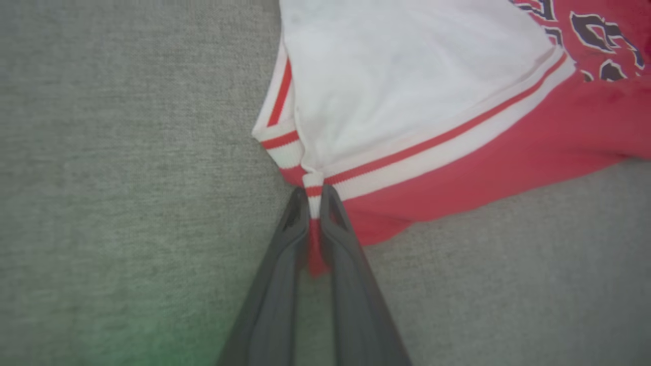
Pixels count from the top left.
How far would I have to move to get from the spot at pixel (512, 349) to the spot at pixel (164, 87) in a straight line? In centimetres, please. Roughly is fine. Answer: About 19cm
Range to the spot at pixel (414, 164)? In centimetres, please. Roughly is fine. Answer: About 11cm
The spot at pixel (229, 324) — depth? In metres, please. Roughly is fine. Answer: About 0.08m
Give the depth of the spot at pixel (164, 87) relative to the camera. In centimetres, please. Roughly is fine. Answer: About 9cm
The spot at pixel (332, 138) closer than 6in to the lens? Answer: Yes
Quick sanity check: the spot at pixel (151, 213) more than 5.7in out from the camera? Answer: No
